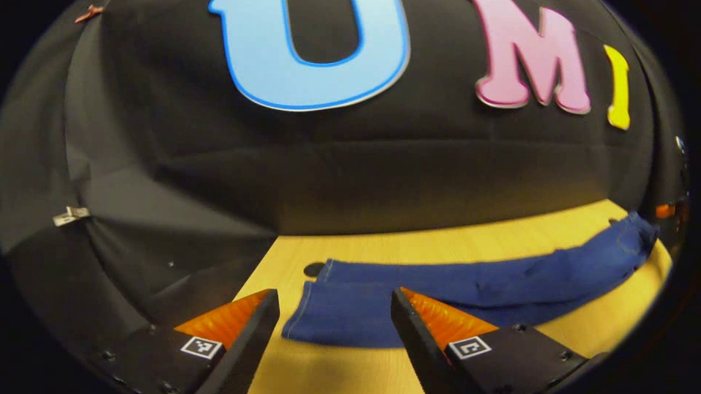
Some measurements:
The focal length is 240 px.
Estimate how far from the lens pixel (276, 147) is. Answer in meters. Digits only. 0.429
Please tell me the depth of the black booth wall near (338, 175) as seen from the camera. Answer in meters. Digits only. 0.476
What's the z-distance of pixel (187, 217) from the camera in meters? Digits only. 0.530
